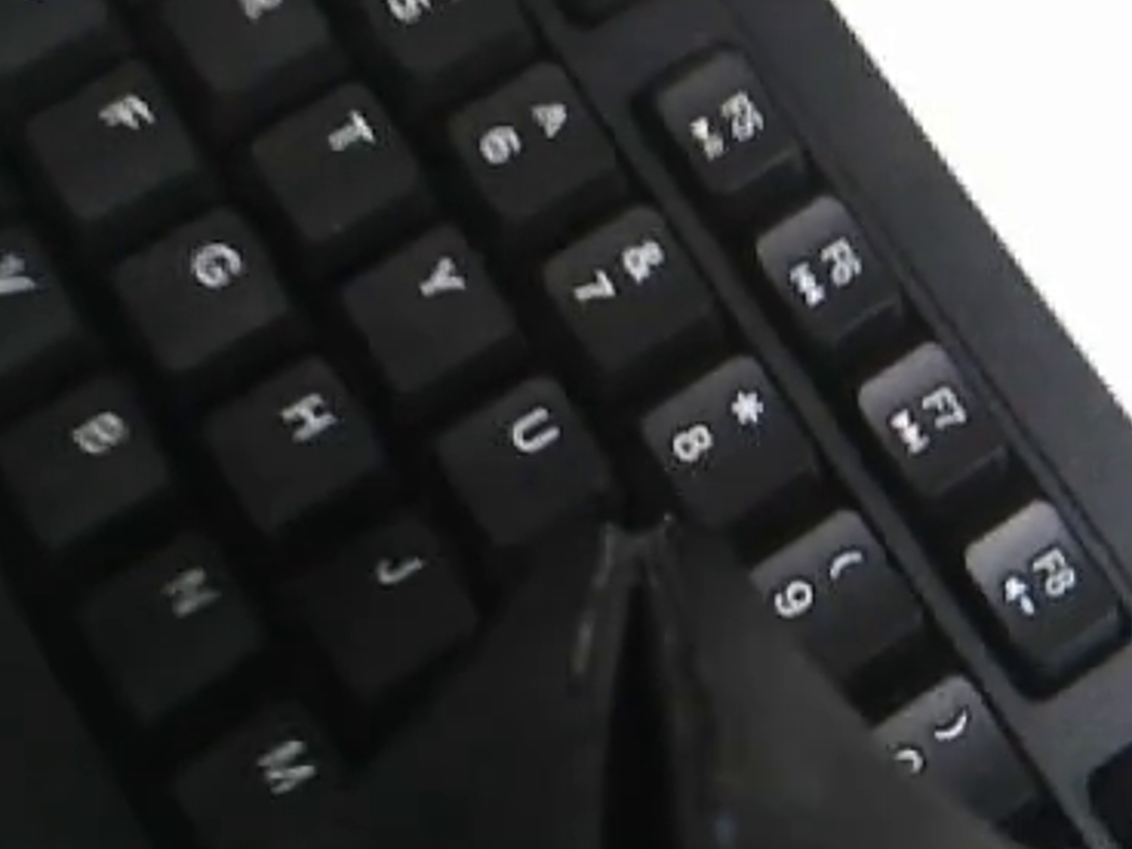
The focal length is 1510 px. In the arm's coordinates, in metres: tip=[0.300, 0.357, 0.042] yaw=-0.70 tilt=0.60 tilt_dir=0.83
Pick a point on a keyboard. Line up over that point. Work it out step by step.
Keyboard: at (256, 146)
Where the gripper would land: (611, 704)
Offset right in the image ≈ -0.038 m
Offset up in the image ≈ 0.057 m
Image right, in the arm's axes = (cos(yaw), sin(yaw)) = (cos(-0.70), sin(-0.70)) = (0.765, -0.644)
Image up, in the arm's axes = (-sin(yaw), cos(yaw)) = (0.644, 0.765)
Move = offset right · image right + offset up · image up = -0.038 · (0.765, -0.644) + 0.057 · (0.644, 0.765) = (0.008, 0.068) m
Goal = tip + move = (0.300, 0.357) + (0.008, 0.068) = (0.308, 0.425) m
Length of the move = √(0.008² + 0.068²) = 0.068 m
Lined up already (within 0.02 m)? 0.068 ≥ 0.02, so no
